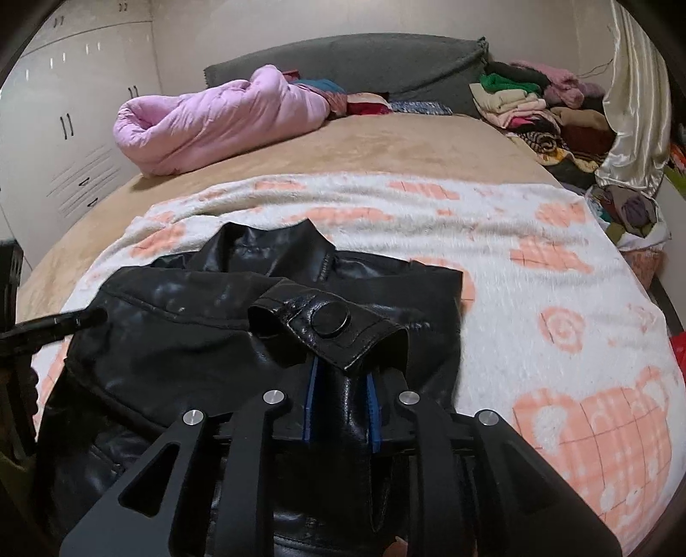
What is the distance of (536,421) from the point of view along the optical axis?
145 mm

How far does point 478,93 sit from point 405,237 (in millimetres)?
1606

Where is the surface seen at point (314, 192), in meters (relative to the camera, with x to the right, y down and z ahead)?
(-0.048, -0.158, 0.447)

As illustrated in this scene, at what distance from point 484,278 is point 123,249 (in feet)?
2.096

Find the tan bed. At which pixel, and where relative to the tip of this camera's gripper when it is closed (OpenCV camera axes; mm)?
[386,145], offset (137, -456, 601)

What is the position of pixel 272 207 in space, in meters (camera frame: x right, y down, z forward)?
(-0.121, -0.129, 0.436)

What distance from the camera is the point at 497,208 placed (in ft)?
1.285

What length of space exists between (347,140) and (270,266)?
27.35 inches

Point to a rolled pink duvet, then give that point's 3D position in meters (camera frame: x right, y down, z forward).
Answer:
(214, 120), at (-0.442, -0.559, 0.709)

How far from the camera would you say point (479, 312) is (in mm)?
238

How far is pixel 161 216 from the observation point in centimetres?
49.0

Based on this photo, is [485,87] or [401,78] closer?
[485,87]

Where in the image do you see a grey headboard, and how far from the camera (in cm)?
(365, 59), 131.6 cm

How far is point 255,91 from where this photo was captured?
0.727 metres

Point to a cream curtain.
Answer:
(634,107)

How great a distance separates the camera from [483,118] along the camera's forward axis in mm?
1279

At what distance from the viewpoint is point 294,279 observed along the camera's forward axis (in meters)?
0.266

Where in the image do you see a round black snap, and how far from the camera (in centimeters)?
[330, 319], 10.6 centimeters

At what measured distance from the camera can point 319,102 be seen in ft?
3.371

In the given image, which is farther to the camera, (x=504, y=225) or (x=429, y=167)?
(x=429, y=167)

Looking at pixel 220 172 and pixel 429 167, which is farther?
pixel 220 172

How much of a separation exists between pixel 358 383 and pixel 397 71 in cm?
192.7
